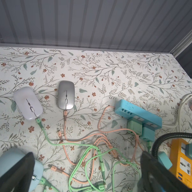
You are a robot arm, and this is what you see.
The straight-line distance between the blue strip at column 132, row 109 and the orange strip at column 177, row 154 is 18.8 centimetres.
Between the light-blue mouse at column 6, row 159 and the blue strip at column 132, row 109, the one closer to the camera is the light-blue mouse.
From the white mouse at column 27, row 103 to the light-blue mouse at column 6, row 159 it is 13.7 centimetres.
